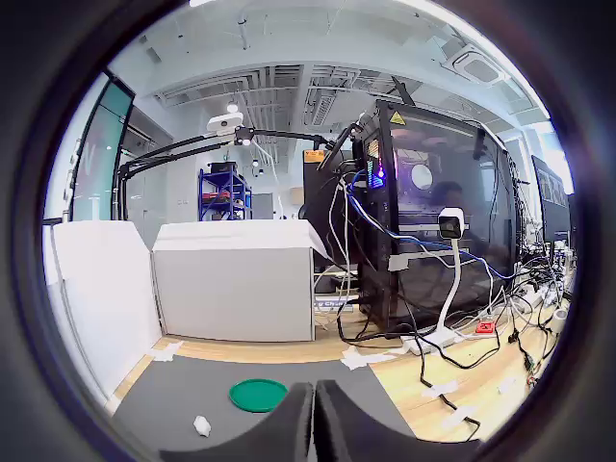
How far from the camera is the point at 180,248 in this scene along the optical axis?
47.4 cm

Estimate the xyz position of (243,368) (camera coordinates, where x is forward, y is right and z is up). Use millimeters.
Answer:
(396, -113, -219)

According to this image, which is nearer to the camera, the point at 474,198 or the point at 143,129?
the point at 474,198

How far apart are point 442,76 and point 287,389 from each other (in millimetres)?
3480

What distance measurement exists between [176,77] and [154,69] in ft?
2.20

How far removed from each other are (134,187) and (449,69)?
5018 millimetres

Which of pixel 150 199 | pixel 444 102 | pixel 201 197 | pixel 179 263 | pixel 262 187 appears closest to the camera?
pixel 179 263

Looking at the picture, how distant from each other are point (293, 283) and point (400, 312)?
0.724ft

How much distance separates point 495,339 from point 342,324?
386 millimetres

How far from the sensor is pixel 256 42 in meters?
2.11

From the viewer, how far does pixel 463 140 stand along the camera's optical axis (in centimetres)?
50.0

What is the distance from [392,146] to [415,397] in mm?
446

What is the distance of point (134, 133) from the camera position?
2721 mm

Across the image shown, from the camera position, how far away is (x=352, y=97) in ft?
12.19

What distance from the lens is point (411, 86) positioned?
308.3 cm

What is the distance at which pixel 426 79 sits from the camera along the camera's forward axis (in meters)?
2.29

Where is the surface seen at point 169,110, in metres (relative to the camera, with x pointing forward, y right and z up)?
(3.224, -2.293, 2.096)

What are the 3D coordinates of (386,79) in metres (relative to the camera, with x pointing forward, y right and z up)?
(3.030, 1.081, 2.287)

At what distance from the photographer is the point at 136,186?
3.32 m

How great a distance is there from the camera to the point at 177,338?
485 millimetres

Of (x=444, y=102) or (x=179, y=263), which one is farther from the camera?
(x=444, y=102)

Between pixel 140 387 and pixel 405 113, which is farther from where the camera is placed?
pixel 405 113

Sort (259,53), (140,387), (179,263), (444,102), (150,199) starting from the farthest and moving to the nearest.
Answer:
(150,199) > (444,102) > (259,53) > (179,263) > (140,387)
